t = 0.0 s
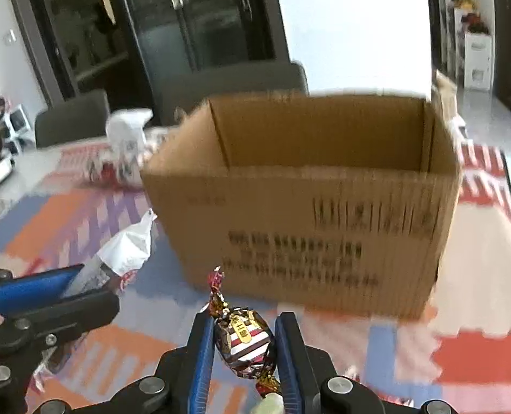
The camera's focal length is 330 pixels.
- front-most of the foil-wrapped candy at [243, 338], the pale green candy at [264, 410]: The foil-wrapped candy
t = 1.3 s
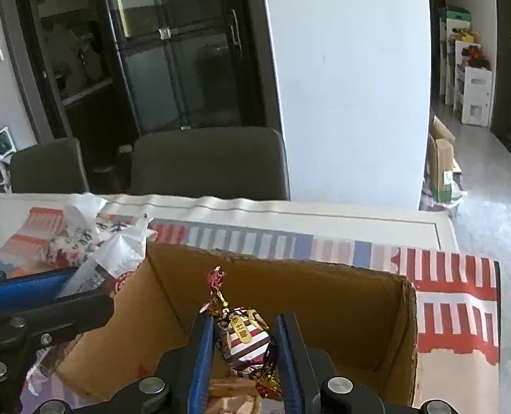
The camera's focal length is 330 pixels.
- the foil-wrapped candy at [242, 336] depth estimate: 0.099 m
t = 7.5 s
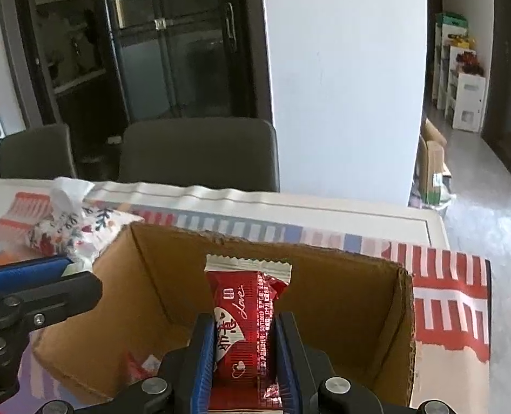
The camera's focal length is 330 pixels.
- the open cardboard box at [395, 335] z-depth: 0.205 m
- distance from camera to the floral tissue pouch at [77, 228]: 0.451 m
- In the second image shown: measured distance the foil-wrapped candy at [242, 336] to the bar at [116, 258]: 0.077 m
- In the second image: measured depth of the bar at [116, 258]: 0.143 m
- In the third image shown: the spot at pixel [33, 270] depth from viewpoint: 0.131 m
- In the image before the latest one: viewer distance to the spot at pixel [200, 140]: 0.695 m
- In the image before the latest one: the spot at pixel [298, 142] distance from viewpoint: 1.368 m
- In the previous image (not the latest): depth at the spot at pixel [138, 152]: 0.738 m
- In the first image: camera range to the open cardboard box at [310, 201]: 0.212 m
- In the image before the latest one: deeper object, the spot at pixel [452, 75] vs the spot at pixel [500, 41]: The spot at pixel [452, 75]
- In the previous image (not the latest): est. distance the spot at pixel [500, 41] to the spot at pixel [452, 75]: 0.887 m
